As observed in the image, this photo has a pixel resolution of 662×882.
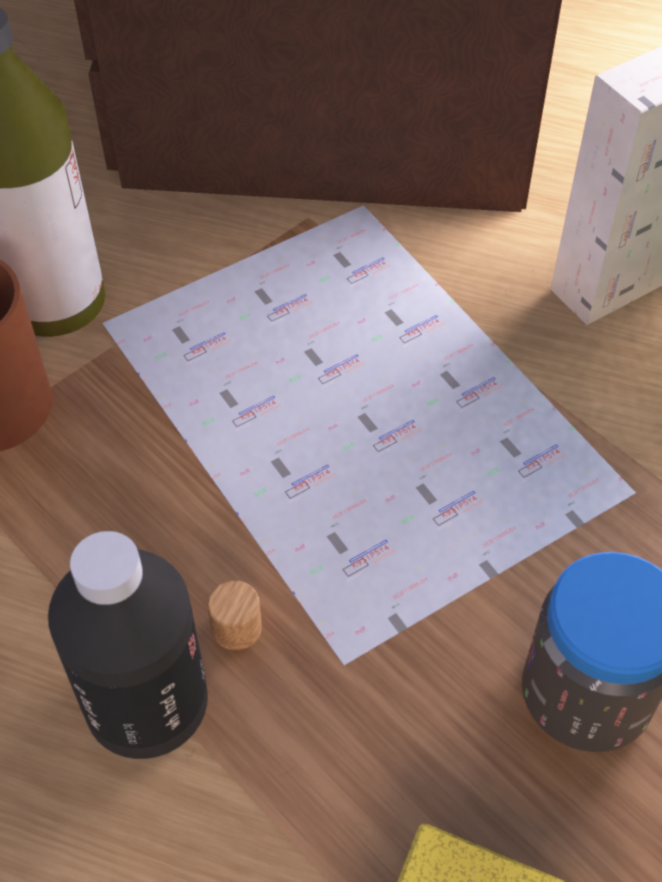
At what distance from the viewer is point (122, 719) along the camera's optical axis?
59.5 cm

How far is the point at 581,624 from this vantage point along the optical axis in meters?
0.576

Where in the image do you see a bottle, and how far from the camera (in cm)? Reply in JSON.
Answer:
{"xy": [129, 647], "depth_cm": 55.0}

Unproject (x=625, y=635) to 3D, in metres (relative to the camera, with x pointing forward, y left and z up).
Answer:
(0.573, -0.139, -0.091)

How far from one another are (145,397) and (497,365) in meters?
0.229

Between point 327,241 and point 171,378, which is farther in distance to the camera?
point 327,241

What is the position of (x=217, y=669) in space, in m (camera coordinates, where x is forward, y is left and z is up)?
(0.667, 0.062, -0.125)

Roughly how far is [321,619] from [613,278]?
0.297m

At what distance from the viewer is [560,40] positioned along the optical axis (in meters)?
0.996

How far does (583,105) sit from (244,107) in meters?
0.286

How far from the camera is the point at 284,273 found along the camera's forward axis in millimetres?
842

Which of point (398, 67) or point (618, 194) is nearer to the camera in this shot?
point (618, 194)

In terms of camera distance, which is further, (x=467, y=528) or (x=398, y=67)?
(x=398, y=67)

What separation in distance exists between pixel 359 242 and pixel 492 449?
19.7cm

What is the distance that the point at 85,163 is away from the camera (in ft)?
2.983

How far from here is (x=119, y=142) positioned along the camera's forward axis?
858 millimetres

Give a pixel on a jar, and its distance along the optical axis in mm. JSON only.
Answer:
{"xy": [597, 653], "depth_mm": 567}

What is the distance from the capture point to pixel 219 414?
0.770 metres

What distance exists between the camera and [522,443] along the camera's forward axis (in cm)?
75.6
